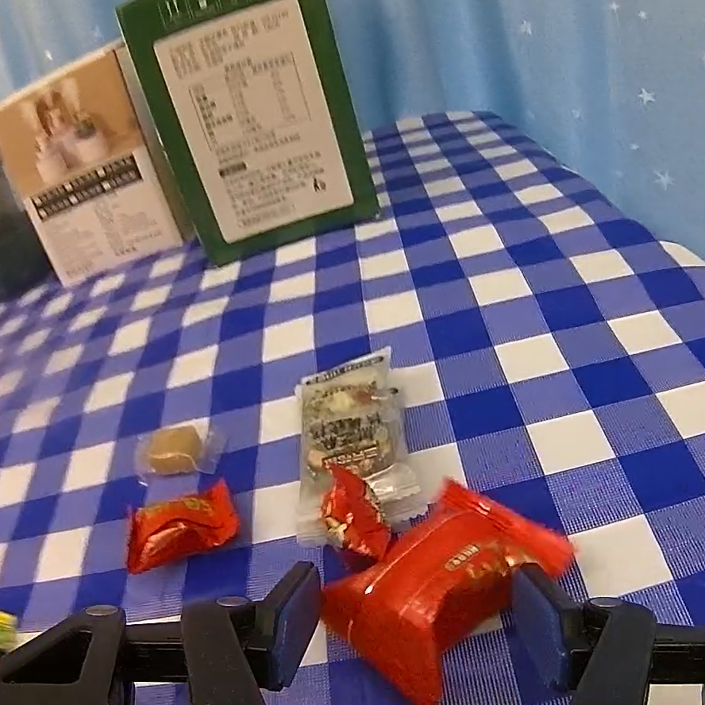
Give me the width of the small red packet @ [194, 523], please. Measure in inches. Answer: 0.9 inches
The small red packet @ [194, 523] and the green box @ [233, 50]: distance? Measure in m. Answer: 0.283 meters
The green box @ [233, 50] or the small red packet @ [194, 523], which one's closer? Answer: the small red packet
